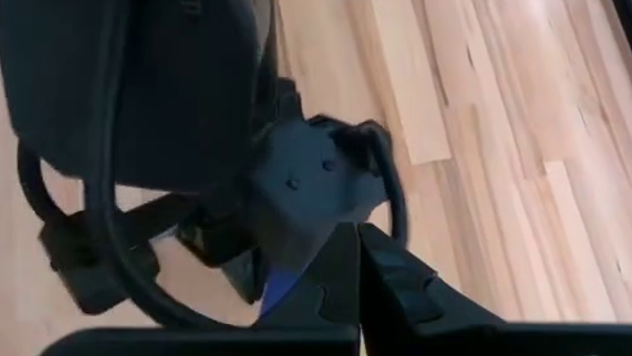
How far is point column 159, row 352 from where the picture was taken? 36 millimetres.
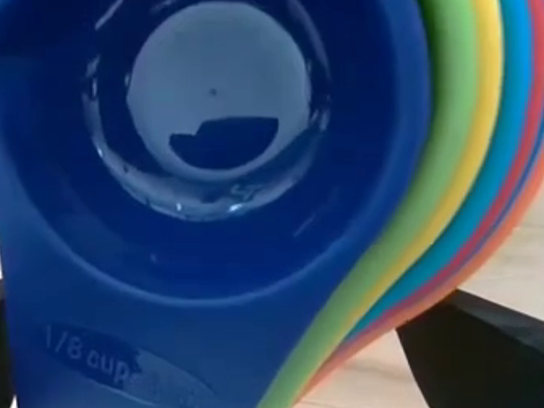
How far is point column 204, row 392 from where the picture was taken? 74 millimetres.
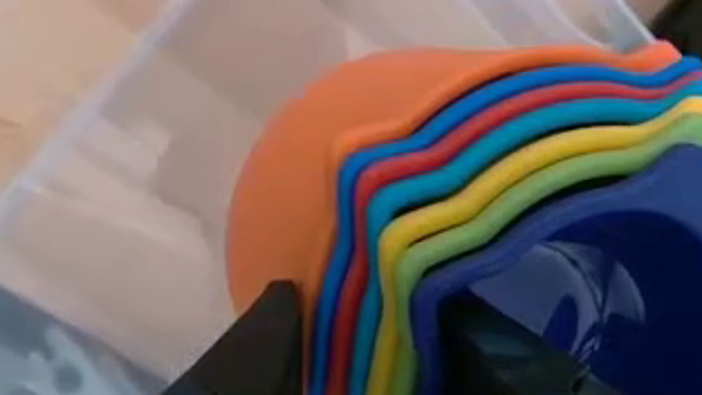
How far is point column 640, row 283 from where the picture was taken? 124 millimetres.
